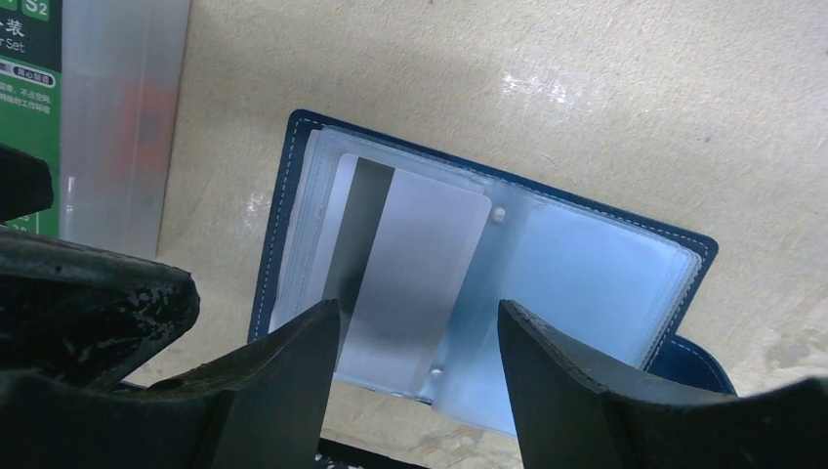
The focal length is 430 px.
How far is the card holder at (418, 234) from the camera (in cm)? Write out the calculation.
Actual size: about 15.6 cm
Edges: (269, 227), (662, 354)
Size in the image = sqrt((662 - 269)^2 + (354 - 227)^2) = 413 px
Depth = focal length * actual size / size in the image = 430 * 15.6 / 413 = 16.2 cm
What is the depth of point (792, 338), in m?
0.163
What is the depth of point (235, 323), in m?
0.179
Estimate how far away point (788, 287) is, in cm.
15.7
